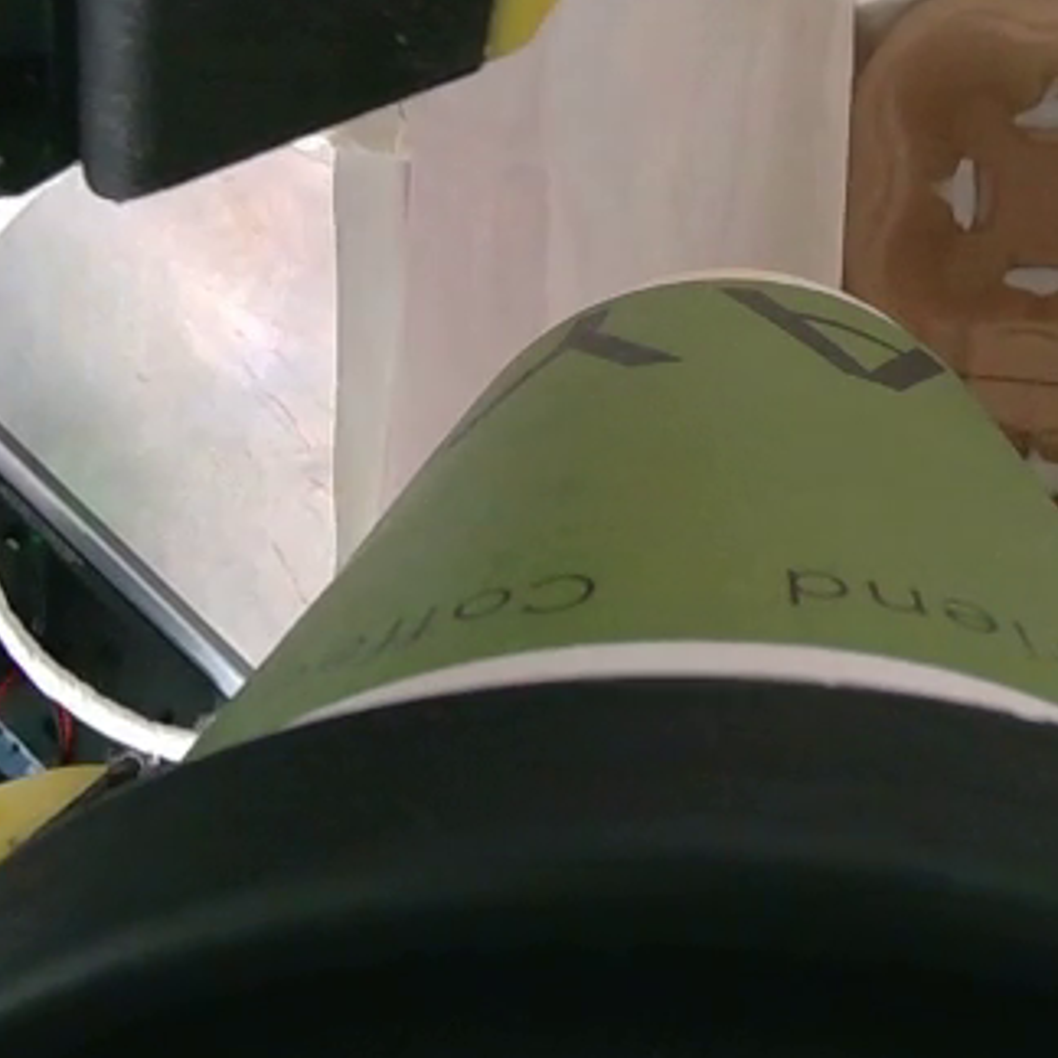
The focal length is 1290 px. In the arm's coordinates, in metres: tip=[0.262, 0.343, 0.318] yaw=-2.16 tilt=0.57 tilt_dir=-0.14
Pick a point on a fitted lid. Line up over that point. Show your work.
Fitted lid: at (622, 964)
Spot straight below the gripper: (691, 831)
Offset right in the picture ≈ 0.009 m, after correcting for the viewing angle (in raw pixels, the point is left of the landing spot)
Offset up in the picture ≈ 0.008 m, after correcting for the viewing angle (in raw pixels, the point is below the landing spot)
Picture right, in the arm's axes = (cos(yaw), sin(yaw)) = (cos(-2.16), sin(-2.16)) = (-0.556, -0.831)
Picture up, in the arm's axes = (-sin(yaw), cos(yaw)) = (0.831, -0.556)
Move = offset right * picture right + offset up * picture up = 0.009 * (-0.556, -0.831) + 0.008 * (0.831, -0.556) = (0.002, -0.012) m
Goal = tip + move = (0.262, 0.343) + (0.002, -0.012) = (0.264, 0.331) m
Length of the move = sqrt(0.002^2 + (-0.012)^2) = 0.012 m
Lined up already (within 0.02 m)? 0.012 < 0.02, so yes
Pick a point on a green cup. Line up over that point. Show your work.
Green cup: at (720, 507)
Spot straight below the gripper: (691, 831)
Offset right in the picture ≈ 0.006 m
Offset up in the picture ≈ 0.024 m
Picture right, in the arm's axes = (cos(yaw), sin(yaw)) = (cos(-2.16), sin(-2.16)) = (-0.556, -0.831)
Picture up, in the arm's axes = (-sin(yaw), cos(yaw)) = (0.831, -0.556)
Move = offset right * picture right + offset up * picture up = 0.006 * (-0.556, -0.831) + 0.024 * (0.831, -0.556) = (0.017, -0.018) m
Goal = tip + move = (0.262, 0.343) + (0.017, -0.018) = (0.279, 0.325) m
Length of the move = sqrt(0.017^2 + (-0.018)^2) = 0.025 m
Lined up already (within 0.02 m)? 0.025 >= 0.02, so no
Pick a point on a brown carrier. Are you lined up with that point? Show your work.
Brown carrier: at (1046, 181)
Spot straight below the gripper: (691, 831)
Offset right in the picture ≈ 0.027 m
Offset up in the picture ≈ 0.090 m
Picture right, in the arm's axes = (cos(yaw), sin(yaw)) = (cos(-2.16), sin(-2.16)) = (-0.556, -0.831)
Picture up, in the arm's axes = (-sin(yaw), cos(yaw)) = (0.831, -0.556)
Move = offset right * picture right + offset up * picture up = 0.027 * (-0.556, -0.831) + 0.090 * (0.831, -0.556) = (0.060, -0.072) m
Goal = tip + move = (0.262, 0.343) + (0.060, -0.072) = (0.322, 0.271) m
Length of the move = sqrt(0.060^2 + (-0.072)^2) = 0.094 m
Lined up (within 0.02 m)? 0.094 >= 0.02, so no
